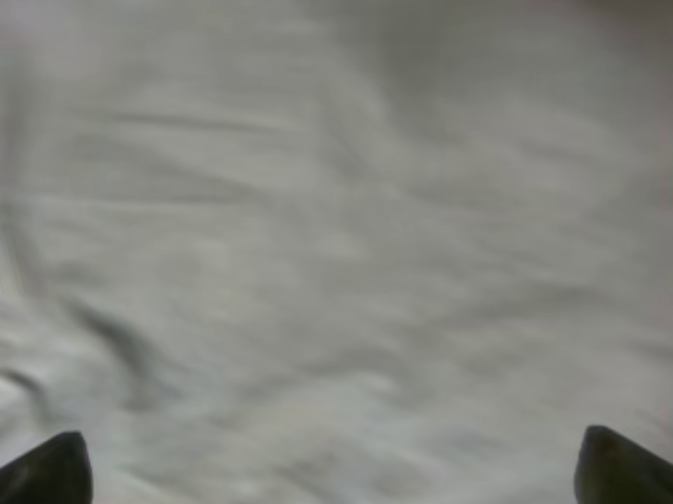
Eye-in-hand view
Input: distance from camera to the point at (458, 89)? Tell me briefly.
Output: The scene depth at the point at (458, 89) is 222 mm.
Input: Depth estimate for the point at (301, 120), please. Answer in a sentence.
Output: From the viewpoint of this photo, the point at (301, 120) is 232 mm away.
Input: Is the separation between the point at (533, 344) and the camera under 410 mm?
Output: yes
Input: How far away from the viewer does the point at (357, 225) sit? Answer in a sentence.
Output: The point at (357, 225) has a depth from the camera of 239 mm.
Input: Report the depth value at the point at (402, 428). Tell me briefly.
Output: The point at (402, 428) sits 260 mm from the camera.
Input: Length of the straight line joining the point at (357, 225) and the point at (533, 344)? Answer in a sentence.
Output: The straight-line distance between the point at (357, 225) and the point at (533, 344) is 92 mm.
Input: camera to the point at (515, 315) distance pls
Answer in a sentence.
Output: Along the camera's viewing axis, the point at (515, 315) is 241 mm out.
